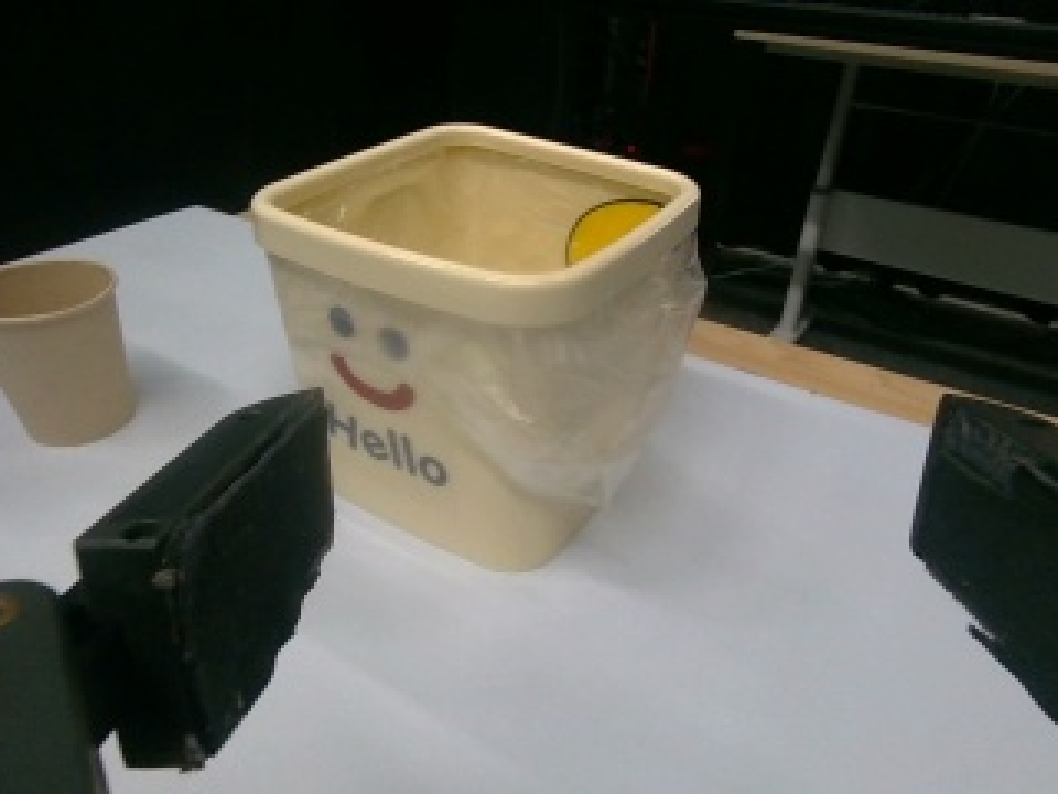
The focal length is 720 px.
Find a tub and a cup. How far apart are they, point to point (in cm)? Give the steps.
Tub: pixel (471, 339), depth ~ 25.9 cm
Cup: pixel (47, 349), depth ~ 34.8 cm
Gap in the image plane ~ 21.7 cm
Depth gap = 34.8 - 25.9 = 8.9 cm
Distance = sqrt(gap in the image plane**2 + depth gap**2) = sqrt(21.7**2 + 8.9**2) = 23.5 cm
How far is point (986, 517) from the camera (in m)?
0.080
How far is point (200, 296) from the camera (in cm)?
54.1
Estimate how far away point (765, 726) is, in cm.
26.9
